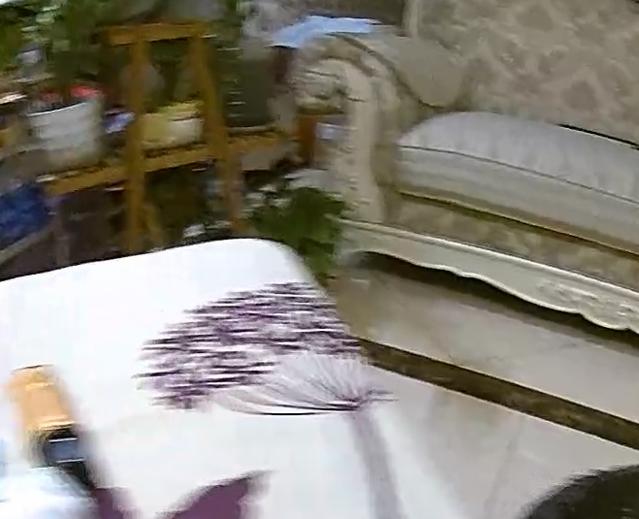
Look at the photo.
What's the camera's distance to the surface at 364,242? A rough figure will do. 1.7m
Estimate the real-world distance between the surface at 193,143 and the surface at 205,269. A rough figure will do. 0.9m
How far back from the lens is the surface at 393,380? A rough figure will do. 1.3m
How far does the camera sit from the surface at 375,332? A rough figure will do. 1.5m
